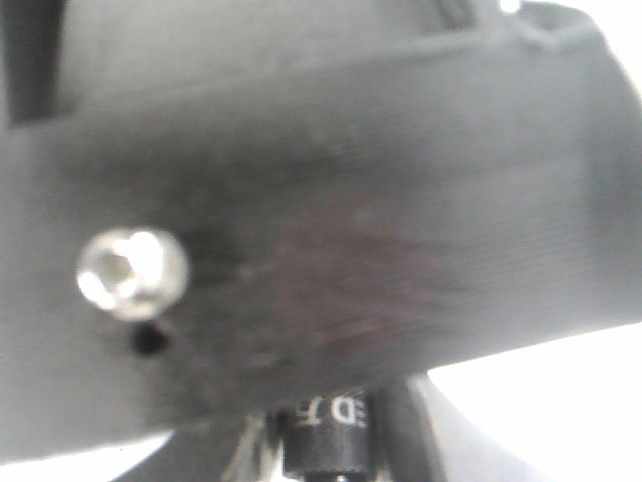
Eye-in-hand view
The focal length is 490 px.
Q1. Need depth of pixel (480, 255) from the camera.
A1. Depth: 10.0 centimetres.

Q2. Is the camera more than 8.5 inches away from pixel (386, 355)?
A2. Nope

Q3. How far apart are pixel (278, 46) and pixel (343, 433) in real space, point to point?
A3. My estimate is 8.6 centimetres.

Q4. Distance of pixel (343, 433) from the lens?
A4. It's roughly 9.2 centimetres from the lens.

